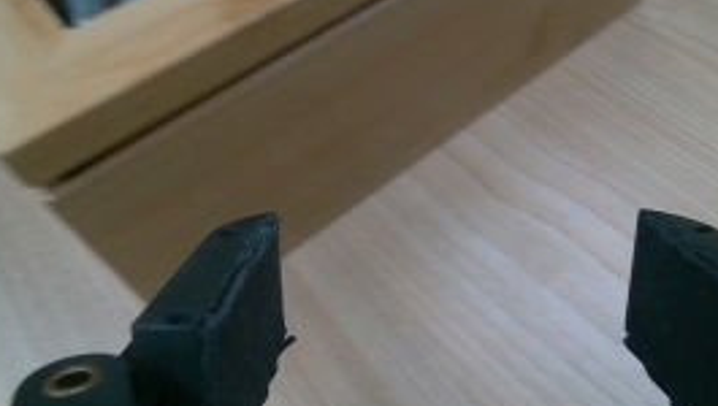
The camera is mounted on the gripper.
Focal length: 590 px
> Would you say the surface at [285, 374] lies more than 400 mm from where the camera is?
no
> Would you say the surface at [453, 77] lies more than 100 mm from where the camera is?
yes
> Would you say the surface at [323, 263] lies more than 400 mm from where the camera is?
no
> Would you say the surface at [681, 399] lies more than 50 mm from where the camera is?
yes
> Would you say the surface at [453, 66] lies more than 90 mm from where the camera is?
yes
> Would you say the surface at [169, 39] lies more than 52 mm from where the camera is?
yes
